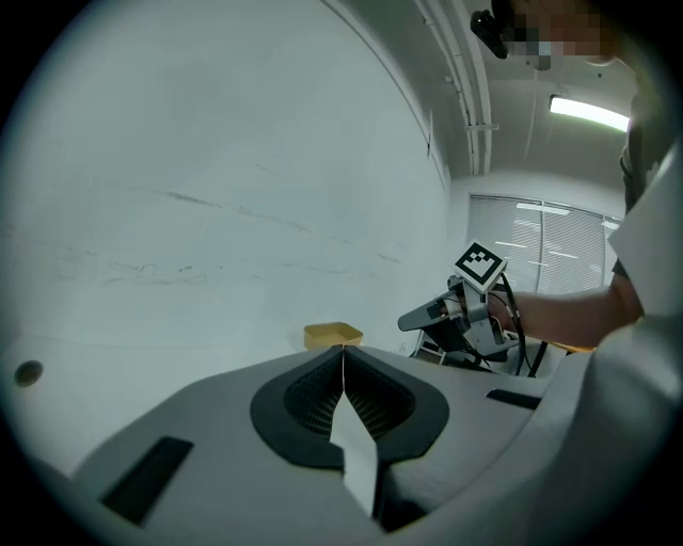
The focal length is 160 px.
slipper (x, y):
Not in view
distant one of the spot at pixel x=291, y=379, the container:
The container
